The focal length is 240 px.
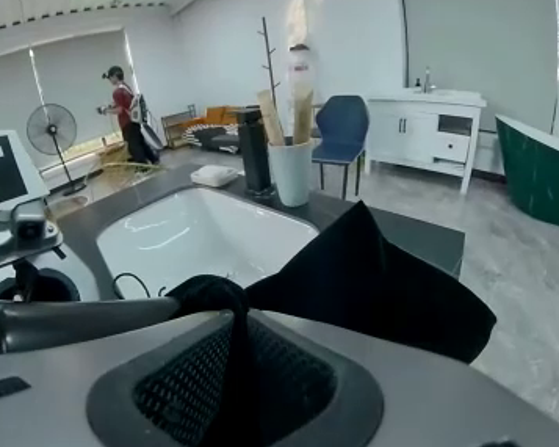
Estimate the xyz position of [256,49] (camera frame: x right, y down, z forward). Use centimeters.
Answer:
(-28.2, -259.8, 298.3)

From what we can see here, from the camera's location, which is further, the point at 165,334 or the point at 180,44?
the point at 180,44

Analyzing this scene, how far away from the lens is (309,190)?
17.97 inches

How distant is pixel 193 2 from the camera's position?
3.032 metres

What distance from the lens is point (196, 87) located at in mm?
4085

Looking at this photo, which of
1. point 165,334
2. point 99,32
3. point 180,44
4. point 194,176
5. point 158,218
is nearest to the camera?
point 165,334

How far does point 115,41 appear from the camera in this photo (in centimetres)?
291.6

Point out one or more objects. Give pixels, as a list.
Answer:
- cloth bag [370,281]

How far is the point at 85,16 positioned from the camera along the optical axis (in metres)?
2.313

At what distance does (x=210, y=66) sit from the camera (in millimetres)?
3625

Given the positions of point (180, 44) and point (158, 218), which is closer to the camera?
point (158, 218)

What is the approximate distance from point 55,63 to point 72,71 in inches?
13.58

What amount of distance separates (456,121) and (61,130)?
5.351 m

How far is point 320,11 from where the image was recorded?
2232mm

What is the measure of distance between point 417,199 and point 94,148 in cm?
495.8

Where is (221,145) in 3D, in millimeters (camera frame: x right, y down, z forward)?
(-886, -1216, 3453)

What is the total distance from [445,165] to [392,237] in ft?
7.104

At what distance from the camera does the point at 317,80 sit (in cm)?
276.4
